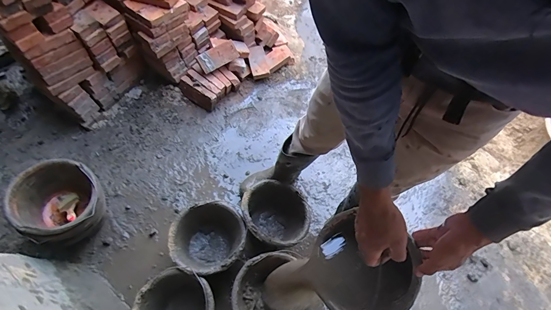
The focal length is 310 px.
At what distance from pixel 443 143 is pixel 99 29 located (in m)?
1.353

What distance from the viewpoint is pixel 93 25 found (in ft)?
4.183

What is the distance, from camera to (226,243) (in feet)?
3.981

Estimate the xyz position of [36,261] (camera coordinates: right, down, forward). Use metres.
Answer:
(-0.753, 0.336, 0.980)

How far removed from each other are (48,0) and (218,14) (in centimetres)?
67.5

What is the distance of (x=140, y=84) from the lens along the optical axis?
157.1cm

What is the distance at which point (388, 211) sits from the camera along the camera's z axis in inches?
19.20

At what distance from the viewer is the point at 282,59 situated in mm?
1698

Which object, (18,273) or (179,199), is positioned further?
(179,199)

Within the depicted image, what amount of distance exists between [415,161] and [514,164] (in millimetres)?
1332

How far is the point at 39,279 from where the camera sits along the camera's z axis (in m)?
0.905

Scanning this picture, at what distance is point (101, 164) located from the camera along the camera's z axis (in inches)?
53.41

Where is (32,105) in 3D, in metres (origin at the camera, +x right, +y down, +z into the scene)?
(-1.216, -0.247, 1.558)

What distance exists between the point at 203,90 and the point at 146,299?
90.3cm

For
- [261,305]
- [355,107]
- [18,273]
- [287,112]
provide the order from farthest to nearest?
[287,112]
[261,305]
[18,273]
[355,107]

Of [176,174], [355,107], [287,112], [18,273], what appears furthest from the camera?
[287,112]

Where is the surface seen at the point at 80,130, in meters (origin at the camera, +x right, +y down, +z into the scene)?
(-0.899, -0.115, 1.437)

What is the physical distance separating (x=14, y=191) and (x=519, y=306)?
5.907 ft

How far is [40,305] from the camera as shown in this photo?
816 mm

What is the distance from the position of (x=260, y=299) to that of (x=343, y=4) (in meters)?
0.998

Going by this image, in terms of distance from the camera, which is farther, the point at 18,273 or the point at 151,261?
the point at 151,261

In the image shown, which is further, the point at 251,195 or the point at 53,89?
the point at 53,89

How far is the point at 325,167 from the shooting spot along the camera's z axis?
4.579 feet
